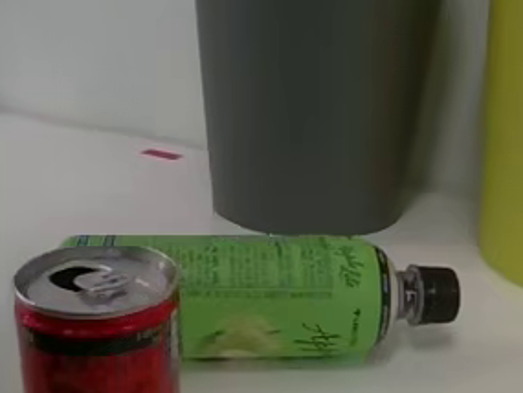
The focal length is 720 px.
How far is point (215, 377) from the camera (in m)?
0.372
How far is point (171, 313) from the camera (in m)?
0.225
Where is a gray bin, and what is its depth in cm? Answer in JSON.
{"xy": [314, 59], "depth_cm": 48.2}
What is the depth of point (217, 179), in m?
0.575
